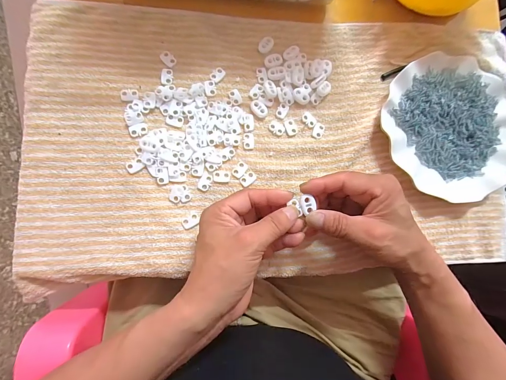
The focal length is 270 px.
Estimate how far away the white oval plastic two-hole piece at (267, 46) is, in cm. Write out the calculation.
Opposite edges: (265, 36), (265, 53)
Physical size ≈ 2.0 cm
Size in the image = 53 - 36 = 17 px
Depth = focal length * physical size / size in the image = 270 * 2.0 / 17 = 31.8 cm
